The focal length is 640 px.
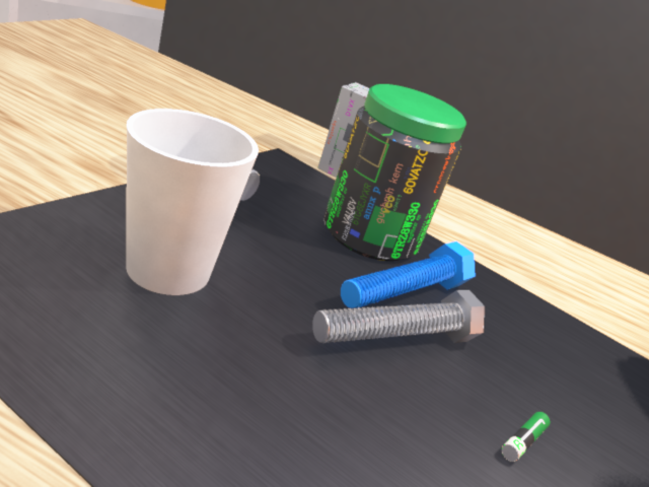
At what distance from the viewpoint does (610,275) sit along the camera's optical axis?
1.987 feet

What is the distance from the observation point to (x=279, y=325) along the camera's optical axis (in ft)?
1.30

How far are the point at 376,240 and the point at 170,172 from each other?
0.19 meters

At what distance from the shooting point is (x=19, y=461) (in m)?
0.27

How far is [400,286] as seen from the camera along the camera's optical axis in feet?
1.44

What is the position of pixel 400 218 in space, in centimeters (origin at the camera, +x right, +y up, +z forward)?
(5.7, 1.9, 47.6)

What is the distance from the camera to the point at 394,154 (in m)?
0.45

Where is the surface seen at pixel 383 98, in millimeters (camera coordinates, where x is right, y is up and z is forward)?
(43, 104, 458)

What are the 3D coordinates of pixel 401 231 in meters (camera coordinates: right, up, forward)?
(0.058, 0.009, 0.483)

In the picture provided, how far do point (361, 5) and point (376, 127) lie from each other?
450 mm

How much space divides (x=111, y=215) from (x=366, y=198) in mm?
181

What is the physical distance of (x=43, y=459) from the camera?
0.28m

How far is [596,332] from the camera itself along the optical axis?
0.50m

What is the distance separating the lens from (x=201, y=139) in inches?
15.88

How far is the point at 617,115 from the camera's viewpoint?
753mm
